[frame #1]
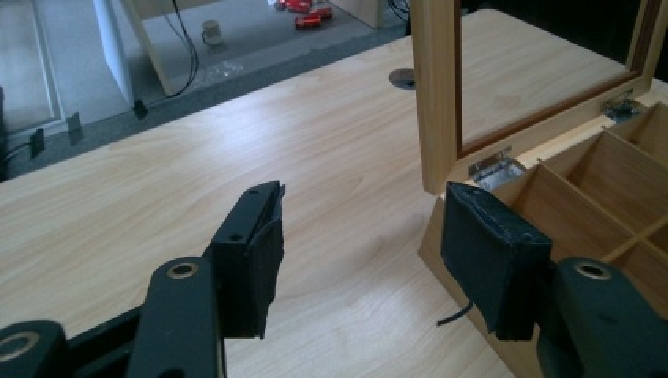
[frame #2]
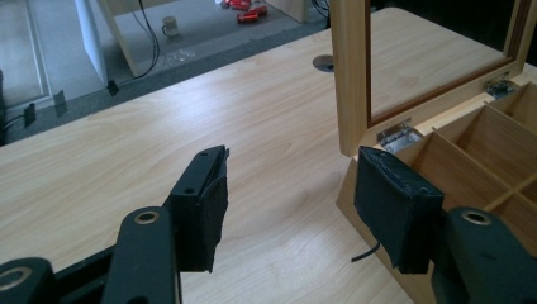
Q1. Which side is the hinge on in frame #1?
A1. right

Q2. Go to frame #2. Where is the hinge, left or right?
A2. right

